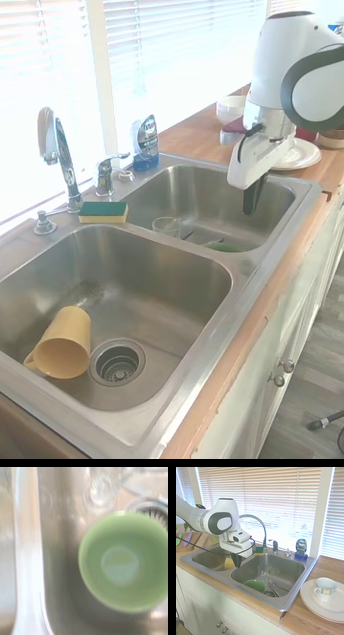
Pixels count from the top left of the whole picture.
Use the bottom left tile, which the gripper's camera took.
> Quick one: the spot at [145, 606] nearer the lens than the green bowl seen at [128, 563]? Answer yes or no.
yes
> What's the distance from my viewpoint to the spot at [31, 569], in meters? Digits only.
0.212
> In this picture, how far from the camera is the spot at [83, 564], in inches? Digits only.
12.9
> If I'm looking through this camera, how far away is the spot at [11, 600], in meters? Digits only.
0.401
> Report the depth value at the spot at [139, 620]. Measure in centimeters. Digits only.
38.7
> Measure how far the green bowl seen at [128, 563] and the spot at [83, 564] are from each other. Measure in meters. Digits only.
0.107
